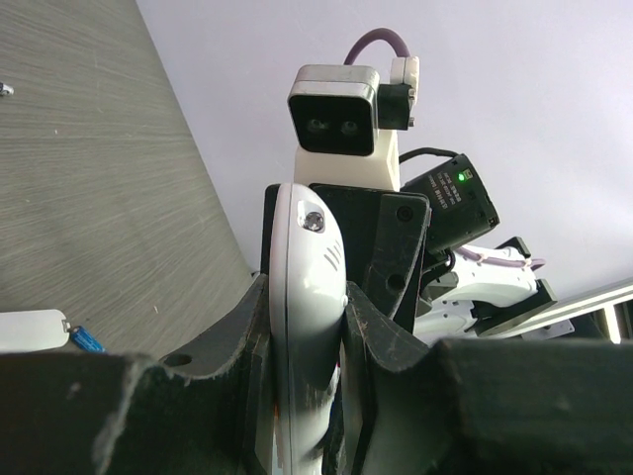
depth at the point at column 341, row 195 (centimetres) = 20.0
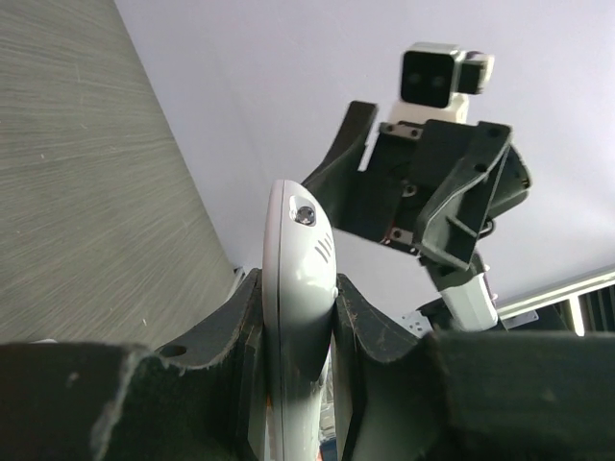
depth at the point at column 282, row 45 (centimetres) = 69.6
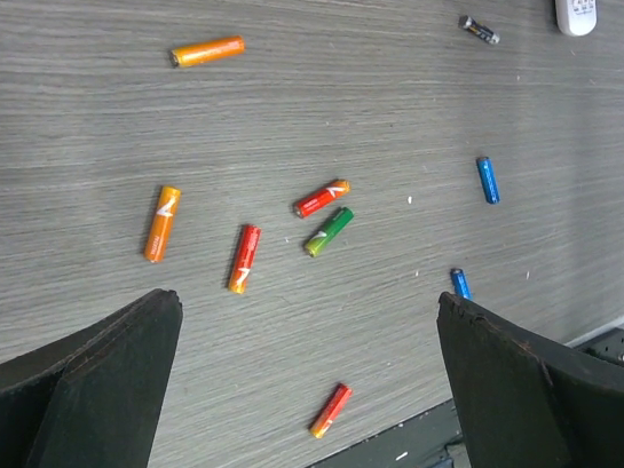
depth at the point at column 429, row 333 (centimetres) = 38.7
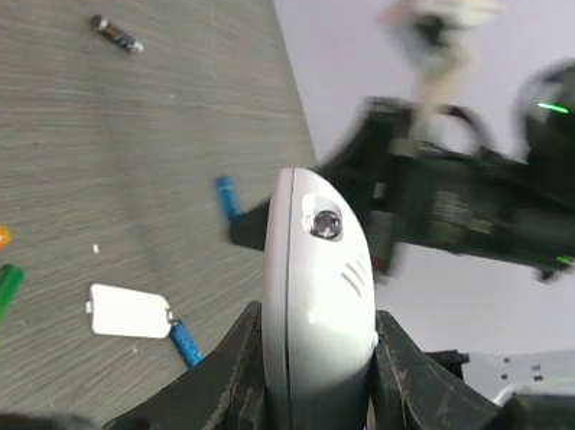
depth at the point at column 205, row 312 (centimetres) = 41.5
